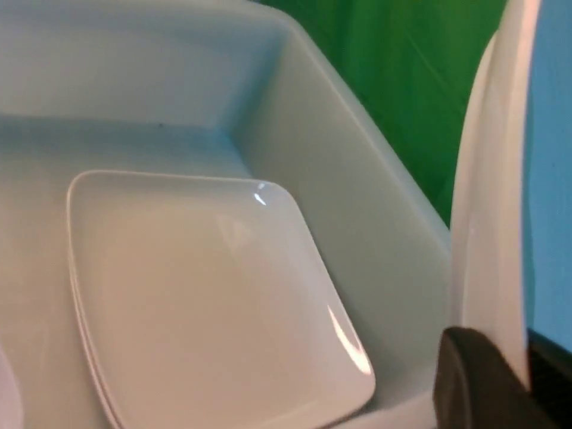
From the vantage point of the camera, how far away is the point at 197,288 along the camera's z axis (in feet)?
1.392

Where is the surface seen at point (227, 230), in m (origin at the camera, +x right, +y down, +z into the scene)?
(-0.051, 0.014, 0.474)

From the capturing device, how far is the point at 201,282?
42.9cm

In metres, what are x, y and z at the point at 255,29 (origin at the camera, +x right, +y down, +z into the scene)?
(-0.028, -0.172, 0.506)

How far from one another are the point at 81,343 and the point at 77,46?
0.240 metres

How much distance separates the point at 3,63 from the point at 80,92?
6.6 centimetres

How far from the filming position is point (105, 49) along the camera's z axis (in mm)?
460

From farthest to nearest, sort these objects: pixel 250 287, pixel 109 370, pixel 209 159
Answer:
pixel 209 159 > pixel 250 287 > pixel 109 370

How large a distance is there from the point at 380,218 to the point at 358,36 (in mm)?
192

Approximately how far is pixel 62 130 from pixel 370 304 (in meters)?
0.309

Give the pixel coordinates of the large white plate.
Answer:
[487,208]

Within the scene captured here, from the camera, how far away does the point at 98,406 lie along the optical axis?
0.348m

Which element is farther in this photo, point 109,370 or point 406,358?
point 406,358

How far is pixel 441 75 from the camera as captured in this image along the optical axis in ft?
1.546

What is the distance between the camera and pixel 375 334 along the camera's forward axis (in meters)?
0.474

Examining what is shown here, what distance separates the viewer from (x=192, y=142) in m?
0.556

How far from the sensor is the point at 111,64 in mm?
474

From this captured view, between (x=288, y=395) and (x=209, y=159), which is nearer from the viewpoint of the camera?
(x=288, y=395)
